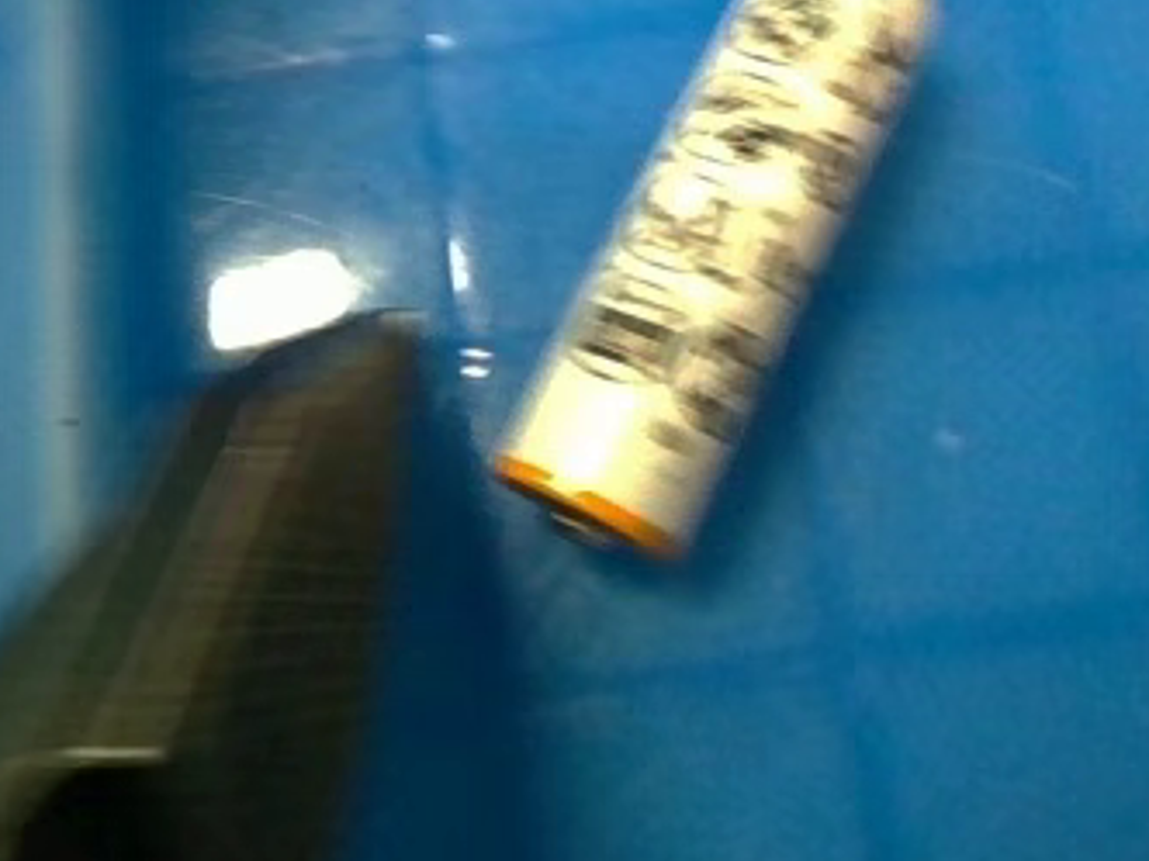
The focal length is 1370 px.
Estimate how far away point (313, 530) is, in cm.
7.5
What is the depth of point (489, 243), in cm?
10.7
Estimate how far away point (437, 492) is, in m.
0.101
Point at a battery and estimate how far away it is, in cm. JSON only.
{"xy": [721, 233], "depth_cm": 9.7}
